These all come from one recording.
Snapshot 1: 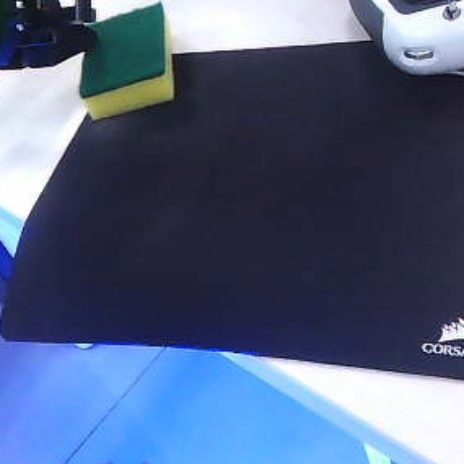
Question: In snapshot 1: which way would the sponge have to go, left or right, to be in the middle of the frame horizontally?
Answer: right

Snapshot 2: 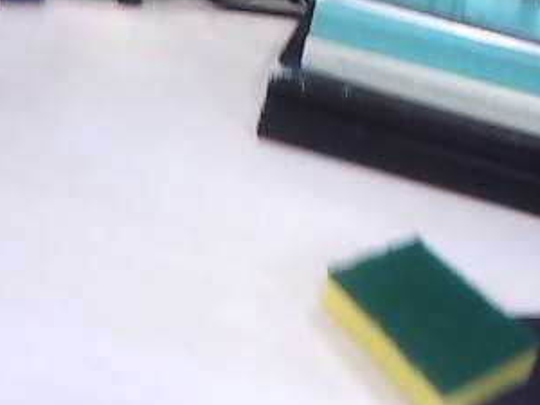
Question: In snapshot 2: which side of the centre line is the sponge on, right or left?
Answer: right

